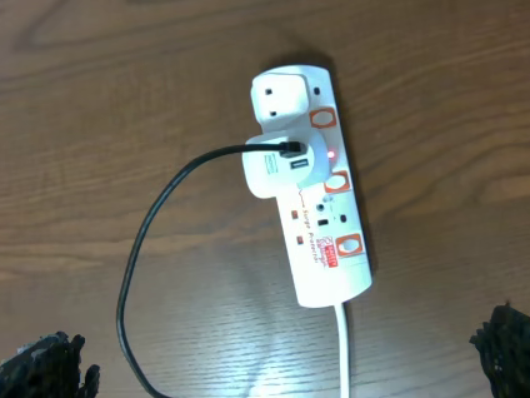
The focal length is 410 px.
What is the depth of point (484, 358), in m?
0.088
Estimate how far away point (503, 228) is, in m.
0.346
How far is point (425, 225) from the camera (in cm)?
35.9
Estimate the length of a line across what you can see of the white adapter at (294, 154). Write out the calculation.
Actual size ≈ 20.9 cm
Edge pixels: (276, 69), (326, 305)
Apparent size = √((326 − 276)² + (305 − 69)²) = 241 px
